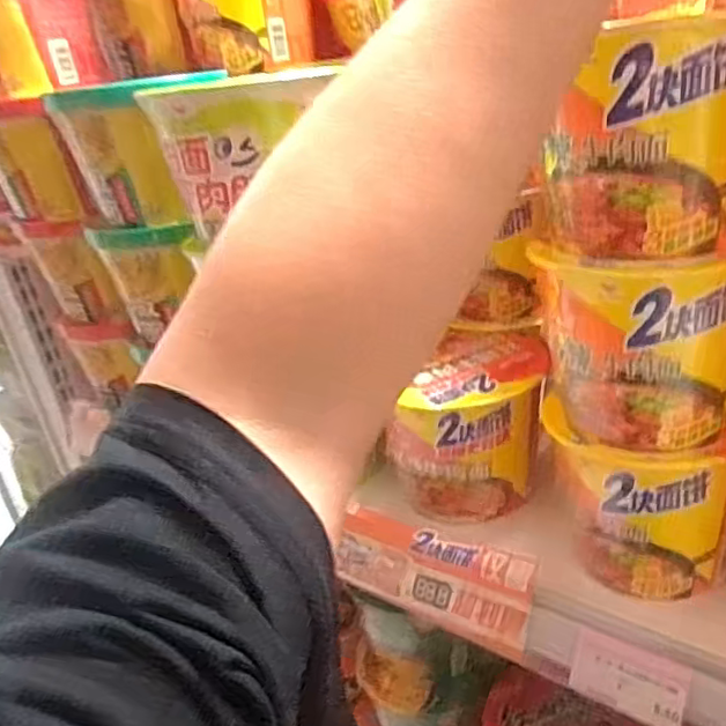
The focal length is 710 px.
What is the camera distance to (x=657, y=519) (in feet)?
1.300

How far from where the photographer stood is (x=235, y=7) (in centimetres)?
65.3

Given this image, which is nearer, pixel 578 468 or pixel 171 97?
pixel 578 468

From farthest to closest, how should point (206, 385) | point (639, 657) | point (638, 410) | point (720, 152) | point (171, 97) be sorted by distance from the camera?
point (171, 97), point (639, 657), point (638, 410), point (720, 152), point (206, 385)

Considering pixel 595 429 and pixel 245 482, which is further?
pixel 595 429

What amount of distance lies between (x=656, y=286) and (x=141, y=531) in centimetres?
25.6

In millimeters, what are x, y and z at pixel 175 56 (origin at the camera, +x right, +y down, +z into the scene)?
(-194, -325, 785)

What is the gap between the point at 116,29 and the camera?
73.9 cm

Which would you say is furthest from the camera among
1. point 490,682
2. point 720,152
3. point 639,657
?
point 490,682

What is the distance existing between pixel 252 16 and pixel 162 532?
1.888 feet

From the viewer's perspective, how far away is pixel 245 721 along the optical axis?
0.200 m

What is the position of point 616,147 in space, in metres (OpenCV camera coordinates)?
(0.120, -0.101, 0.322)

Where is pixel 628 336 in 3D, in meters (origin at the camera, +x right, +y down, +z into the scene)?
(0.138, -0.013, 0.353)

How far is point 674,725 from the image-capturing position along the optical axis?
383 mm

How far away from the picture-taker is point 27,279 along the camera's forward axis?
814 mm

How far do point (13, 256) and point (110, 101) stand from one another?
0.912ft

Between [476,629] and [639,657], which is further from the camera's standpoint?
[476,629]

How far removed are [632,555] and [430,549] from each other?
144 millimetres

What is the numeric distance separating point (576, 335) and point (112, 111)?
410mm

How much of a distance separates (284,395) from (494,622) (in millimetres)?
312

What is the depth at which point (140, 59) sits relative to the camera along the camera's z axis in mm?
766

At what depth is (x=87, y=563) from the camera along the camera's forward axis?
20.0cm

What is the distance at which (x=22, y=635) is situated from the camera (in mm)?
194
